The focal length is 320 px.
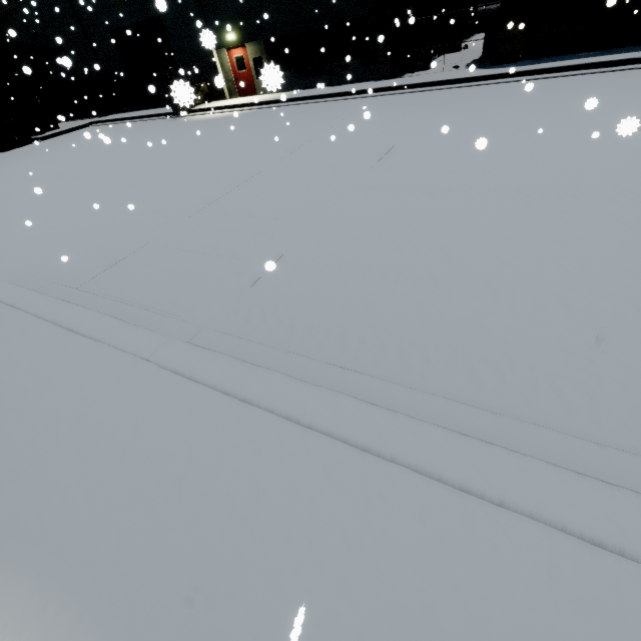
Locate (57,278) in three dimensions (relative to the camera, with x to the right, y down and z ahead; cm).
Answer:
(-460, -73, 561)

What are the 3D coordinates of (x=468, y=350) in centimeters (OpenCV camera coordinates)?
(140, 28, 304)

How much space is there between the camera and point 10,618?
1.83 m

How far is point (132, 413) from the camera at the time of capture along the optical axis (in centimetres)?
279

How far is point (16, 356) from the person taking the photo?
3.67 m

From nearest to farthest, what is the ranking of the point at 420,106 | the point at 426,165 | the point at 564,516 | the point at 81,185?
the point at 564,516 → the point at 426,165 → the point at 81,185 → the point at 420,106

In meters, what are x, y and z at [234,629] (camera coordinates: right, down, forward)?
(-0.44, 1.58, 1.64)

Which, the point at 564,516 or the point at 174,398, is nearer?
the point at 564,516

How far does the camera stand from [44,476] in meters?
2.46

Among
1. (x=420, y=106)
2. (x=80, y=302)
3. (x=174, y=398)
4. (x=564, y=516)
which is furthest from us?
(x=420, y=106)

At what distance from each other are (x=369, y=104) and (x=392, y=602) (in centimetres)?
1542

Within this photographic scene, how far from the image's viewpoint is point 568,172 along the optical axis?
5.56 meters

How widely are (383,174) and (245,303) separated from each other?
4.59 meters

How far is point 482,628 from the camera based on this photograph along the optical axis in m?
1.50

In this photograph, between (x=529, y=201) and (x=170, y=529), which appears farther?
(x=529, y=201)

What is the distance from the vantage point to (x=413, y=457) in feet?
6.90

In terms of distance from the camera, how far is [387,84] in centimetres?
1423

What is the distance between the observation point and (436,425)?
2252mm

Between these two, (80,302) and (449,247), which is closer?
(449,247)

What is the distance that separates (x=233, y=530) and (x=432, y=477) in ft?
4.18

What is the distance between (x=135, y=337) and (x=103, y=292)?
2.07 m

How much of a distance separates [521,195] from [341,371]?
4503mm

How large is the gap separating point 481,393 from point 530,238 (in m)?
2.70
